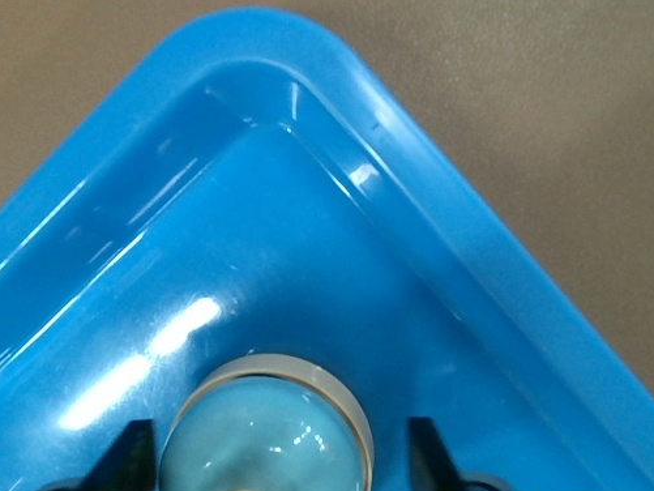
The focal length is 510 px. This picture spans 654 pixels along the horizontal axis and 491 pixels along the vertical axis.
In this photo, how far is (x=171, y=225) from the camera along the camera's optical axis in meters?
0.163

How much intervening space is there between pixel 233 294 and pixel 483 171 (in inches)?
3.45

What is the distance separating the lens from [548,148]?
0.151 m

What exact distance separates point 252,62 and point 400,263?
0.074 metres

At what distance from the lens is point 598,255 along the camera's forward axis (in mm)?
153

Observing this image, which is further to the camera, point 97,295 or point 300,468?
point 97,295

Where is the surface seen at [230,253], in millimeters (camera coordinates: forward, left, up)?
(163, 31, -3)

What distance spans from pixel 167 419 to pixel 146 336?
0.099 ft

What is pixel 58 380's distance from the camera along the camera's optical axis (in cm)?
17.3

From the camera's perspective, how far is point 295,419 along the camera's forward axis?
0.463ft

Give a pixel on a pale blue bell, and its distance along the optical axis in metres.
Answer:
[266, 457], 0.137 metres

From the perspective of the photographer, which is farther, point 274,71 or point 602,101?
point 602,101

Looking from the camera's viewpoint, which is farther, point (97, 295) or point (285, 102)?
point (97, 295)

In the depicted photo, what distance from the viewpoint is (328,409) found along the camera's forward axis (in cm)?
14.7

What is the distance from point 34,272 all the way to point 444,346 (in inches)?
4.93

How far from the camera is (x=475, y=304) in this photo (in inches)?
5.45

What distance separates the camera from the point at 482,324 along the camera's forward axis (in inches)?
5.80

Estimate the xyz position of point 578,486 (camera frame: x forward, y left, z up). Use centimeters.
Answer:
(16.0, -8.0, -7.7)
